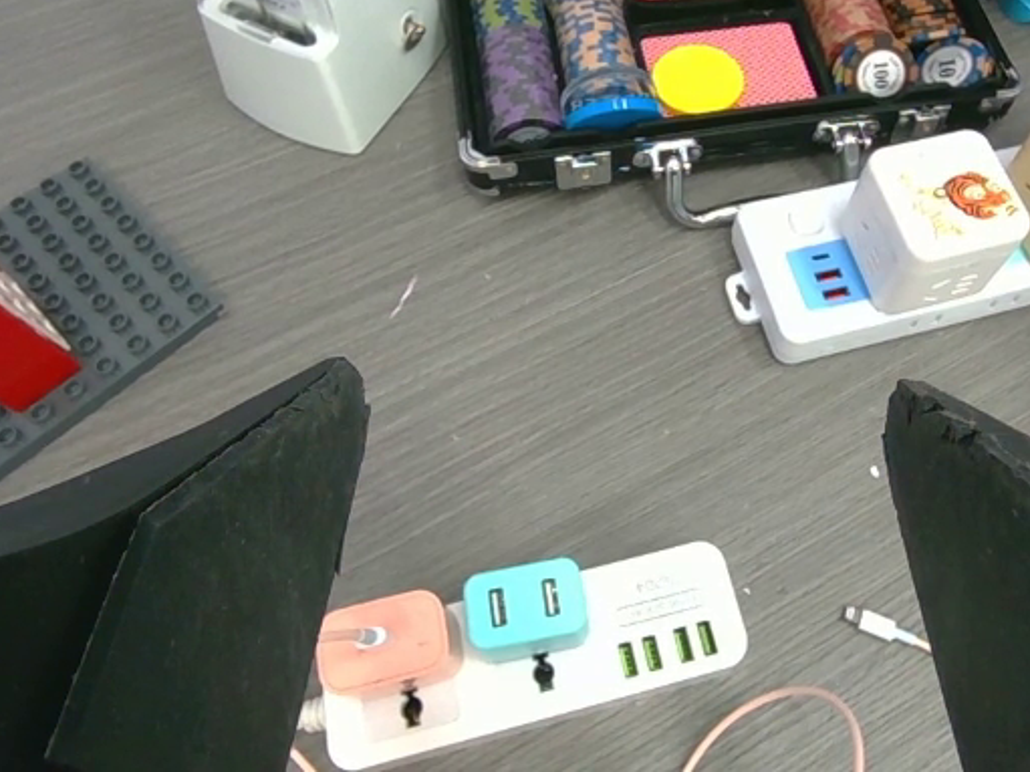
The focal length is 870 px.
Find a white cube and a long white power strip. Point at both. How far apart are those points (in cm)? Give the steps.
White cube: at (936, 218), depth ≈ 35.8 cm
Long white power strip: at (670, 639), depth ≈ 33.2 cm
Offset across the image ≈ 19.7 cm
Depth offset = 35.8 − 33.2 = 2.6 cm
Total distance = √(offset across the image² + depth offset²) = √(19.7² + 2.6²) = 19.9 cm
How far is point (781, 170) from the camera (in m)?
0.476
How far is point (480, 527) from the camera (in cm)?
38.1
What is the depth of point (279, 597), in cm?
11.4
